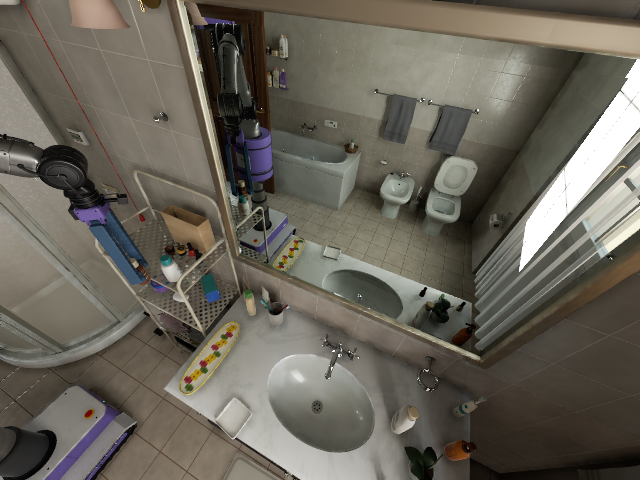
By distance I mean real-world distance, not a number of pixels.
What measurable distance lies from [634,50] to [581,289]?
46.8 centimetres

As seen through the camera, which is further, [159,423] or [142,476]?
[159,423]

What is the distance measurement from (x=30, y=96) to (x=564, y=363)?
2220 mm

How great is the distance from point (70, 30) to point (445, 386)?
6.112 feet

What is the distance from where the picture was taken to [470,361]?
89.1 centimetres

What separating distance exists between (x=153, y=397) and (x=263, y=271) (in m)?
1.317

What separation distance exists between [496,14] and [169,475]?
2.205 meters

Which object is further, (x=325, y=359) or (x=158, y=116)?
(x=325, y=359)

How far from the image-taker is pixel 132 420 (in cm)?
145.9

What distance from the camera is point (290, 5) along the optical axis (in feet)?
1.524

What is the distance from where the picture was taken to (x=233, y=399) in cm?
98.4

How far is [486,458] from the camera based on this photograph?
1.426 meters

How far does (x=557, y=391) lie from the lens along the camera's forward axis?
844 mm

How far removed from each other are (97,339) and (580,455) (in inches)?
107.85

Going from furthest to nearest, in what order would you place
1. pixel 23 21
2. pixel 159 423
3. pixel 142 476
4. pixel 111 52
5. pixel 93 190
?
pixel 159 423
pixel 142 476
pixel 23 21
pixel 111 52
pixel 93 190

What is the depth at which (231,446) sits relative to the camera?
147.8 cm

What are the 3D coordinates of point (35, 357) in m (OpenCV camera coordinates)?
(-1.860, 0.768, 1.626)

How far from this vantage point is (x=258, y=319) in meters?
1.236

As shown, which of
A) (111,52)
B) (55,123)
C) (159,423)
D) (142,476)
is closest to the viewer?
(111,52)

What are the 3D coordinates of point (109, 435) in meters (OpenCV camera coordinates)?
(-1.164, 1.081, 1.375)

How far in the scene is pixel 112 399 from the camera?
1.599m

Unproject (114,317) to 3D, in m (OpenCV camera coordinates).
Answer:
(-1.490, 0.562, 1.804)

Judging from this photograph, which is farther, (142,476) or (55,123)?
(142,476)
